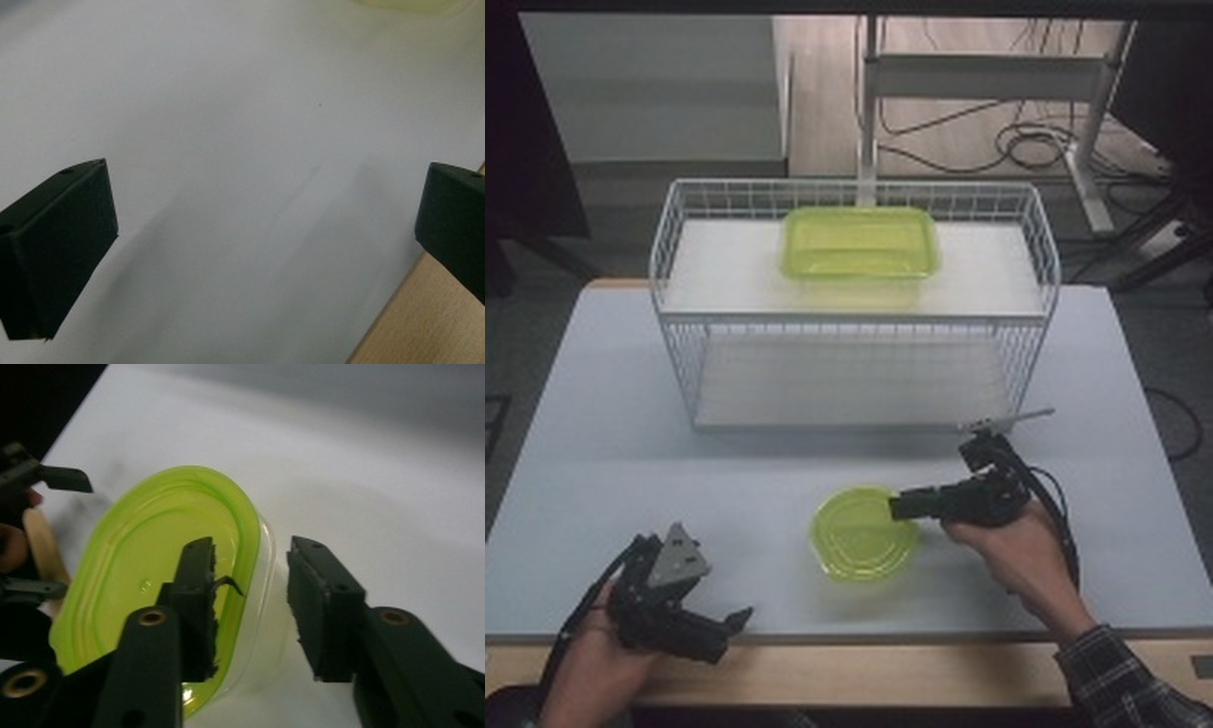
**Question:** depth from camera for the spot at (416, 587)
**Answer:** 13.3cm.

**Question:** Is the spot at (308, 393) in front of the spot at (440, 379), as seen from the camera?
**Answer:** Nope.

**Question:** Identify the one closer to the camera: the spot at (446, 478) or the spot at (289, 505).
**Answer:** The spot at (446, 478).

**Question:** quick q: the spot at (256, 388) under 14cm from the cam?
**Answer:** Nope.

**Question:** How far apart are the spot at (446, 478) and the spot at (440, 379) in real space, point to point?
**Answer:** 5.3cm.

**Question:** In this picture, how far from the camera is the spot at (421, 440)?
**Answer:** 15.3cm.

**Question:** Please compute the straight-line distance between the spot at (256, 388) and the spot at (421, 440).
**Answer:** 12.5cm.

